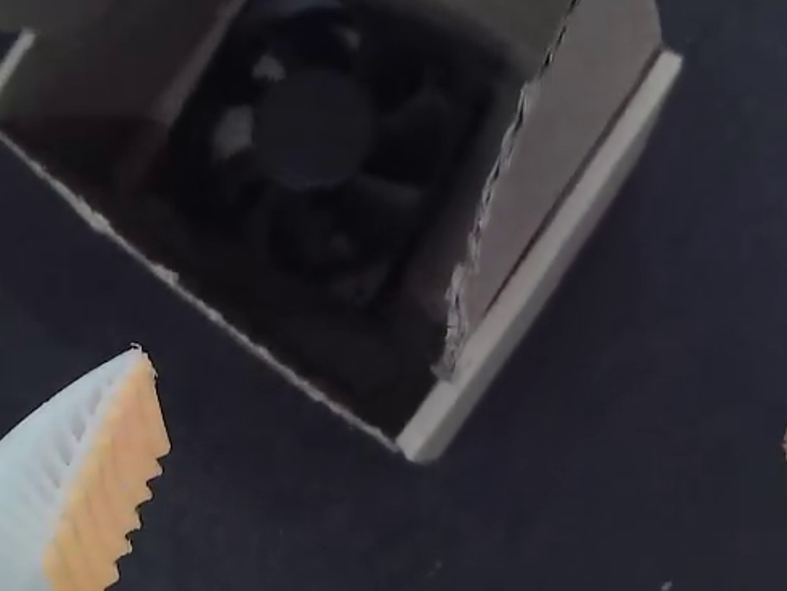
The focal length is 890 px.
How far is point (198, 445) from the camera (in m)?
0.304
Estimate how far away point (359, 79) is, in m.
0.293
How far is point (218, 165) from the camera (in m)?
0.299
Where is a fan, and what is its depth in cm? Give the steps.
Location: (329, 119)
Edge pixels: (259, 248), (388, 14)
Span in pixels = √((388 − 259)² + (248 − 14)²) = 267 px
Physical span ≈ 9.1 cm
Depth = focal length × physical span / span in pixels = 890 × 9.1 / 267 = 30.3 cm
